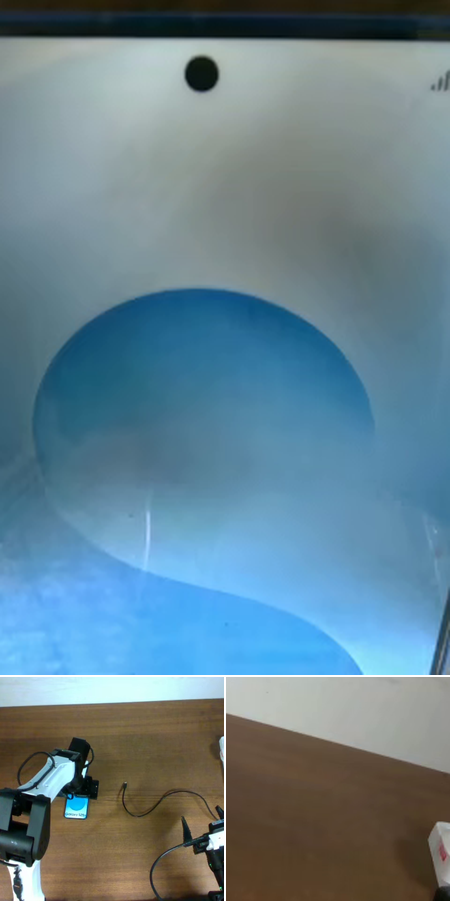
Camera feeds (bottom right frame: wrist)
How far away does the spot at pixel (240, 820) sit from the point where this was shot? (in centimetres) The depth is 40.1 centimetres.
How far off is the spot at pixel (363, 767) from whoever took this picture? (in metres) That's 0.592 metres.
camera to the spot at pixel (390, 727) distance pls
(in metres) Estimated at 0.625 metres.
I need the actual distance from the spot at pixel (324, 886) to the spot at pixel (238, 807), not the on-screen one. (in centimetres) Estimated: 12.5 centimetres.
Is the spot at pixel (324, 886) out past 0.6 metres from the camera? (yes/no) No.
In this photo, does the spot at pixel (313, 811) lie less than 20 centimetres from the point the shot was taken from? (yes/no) No.
